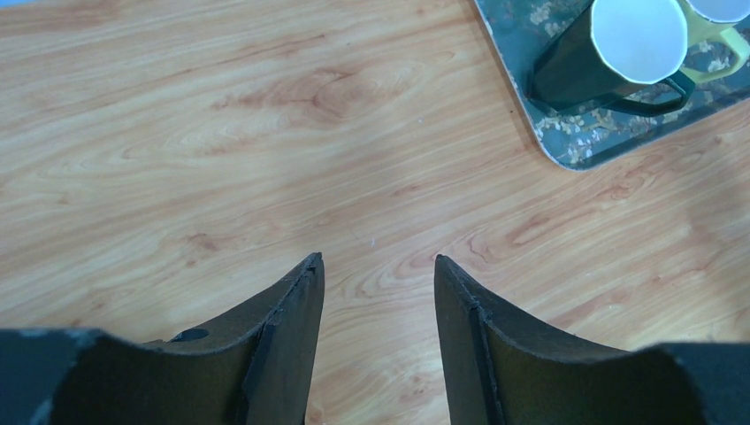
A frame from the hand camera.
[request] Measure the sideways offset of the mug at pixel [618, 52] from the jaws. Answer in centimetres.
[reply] Right: 17.5 cm.
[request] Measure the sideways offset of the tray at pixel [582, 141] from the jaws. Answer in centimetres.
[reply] Right: 20.8 cm.
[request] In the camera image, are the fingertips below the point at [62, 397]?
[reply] No.
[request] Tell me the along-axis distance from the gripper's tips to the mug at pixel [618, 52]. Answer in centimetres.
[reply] Approximately 18.9 cm.
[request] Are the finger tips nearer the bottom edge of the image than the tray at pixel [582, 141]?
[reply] Yes.
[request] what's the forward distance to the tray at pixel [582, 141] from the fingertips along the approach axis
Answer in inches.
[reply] Approximately 9.0 in.
